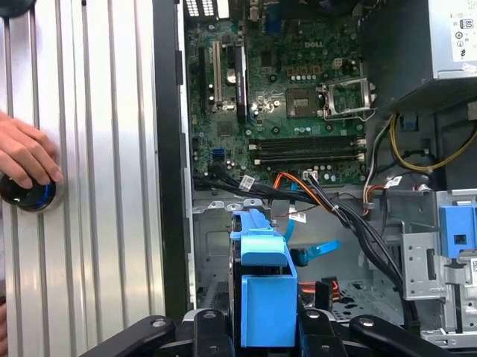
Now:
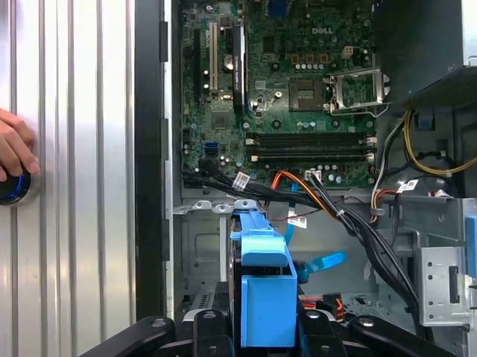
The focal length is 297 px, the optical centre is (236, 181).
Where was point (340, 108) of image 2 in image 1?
[333, 114]
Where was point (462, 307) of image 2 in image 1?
[438, 283]
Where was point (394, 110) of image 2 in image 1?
[382, 113]
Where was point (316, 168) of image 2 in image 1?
[312, 168]
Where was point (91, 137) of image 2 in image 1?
[108, 148]
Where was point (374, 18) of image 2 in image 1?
[360, 31]
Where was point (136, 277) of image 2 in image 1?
[164, 267]
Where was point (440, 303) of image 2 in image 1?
[420, 280]
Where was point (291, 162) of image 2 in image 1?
[290, 164]
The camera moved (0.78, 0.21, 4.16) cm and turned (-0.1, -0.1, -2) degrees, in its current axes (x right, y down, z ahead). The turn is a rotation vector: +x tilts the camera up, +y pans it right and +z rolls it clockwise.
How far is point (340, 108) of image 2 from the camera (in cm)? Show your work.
In image 1: (333, 114)
Lens distortion: small
Corrected for the turn = (333, 114) rotated by (0.1, 0.1, 2) degrees = (336, 117)
Disparity in y = 117 − 108 = 9 px, too small to triangulate
Estimated depth ≈ 36.6 cm
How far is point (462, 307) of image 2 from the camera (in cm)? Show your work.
In image 1: (438, 283)
Lens distortion: small
Corrected for the turn = (438, 283) rotated by (0.1, 0.1, 2) degrees = (435, 290)
Disparity in x = 435 − 462 = -27 px
Pixels from centre = 435 − 236 = 199 px
Depth = (focal length × move right − pixels from centre × move ahead) ÷ disparity = (297 × 0.78 − 199 × 4.16) ÷ (-27) = (231.66 − 827.84) ÷ (-27) = -596.18 ÷ (-27) = 22.1 cm
